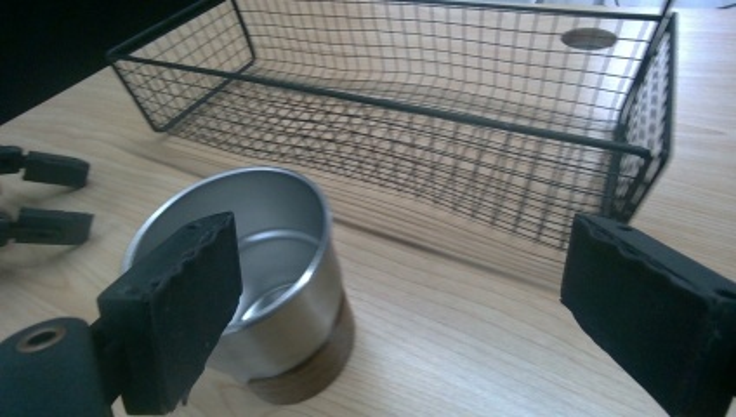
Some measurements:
The spot at pixel (471, 185) lies at roughly 25 cm from the camera.
Comparing the spot at pixel (124, 237) and the spot at pixel (318, 127), the smaller distance from the camera belongs to the spot at pixel (124, 237).
The distance from the camera to the spot at pixel (570, 364) is 17 cm.
Between the spot at pixel (410, 26) and the spot at pixel (264, 152), the one closer to the camera is the spot at pixel (264, 152).
In this image, the depth of the spot at pixel (455, 254) is roughly 22 cm.
From the spot at pixel (471, 185) to the spot at pixel (410, 26) it is 28 cm.
The spot at pixel (455, 254) and the spot at pixel (264, 152) sit about 18 cm from each other.
Going straight from the spot at pixel (124, 237) to the spot at pixel (570, 364) covers 29 cm.
